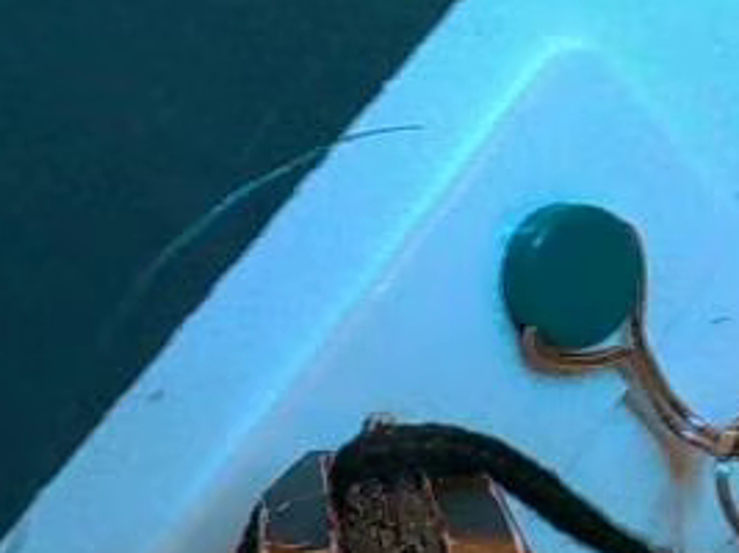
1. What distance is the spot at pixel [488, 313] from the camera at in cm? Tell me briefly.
15.7 centimeters.
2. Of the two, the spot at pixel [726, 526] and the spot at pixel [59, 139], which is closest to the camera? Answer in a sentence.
The spot at pixel [59, 139] sits closer.
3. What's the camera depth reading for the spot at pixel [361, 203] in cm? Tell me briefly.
Somewhere near 15.0 centimeters.
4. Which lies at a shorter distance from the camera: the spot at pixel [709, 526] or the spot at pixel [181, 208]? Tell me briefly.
Going with the spot at pixel [181, 208].
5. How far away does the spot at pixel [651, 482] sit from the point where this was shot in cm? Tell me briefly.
Somewhere near 16.8 centimeters.
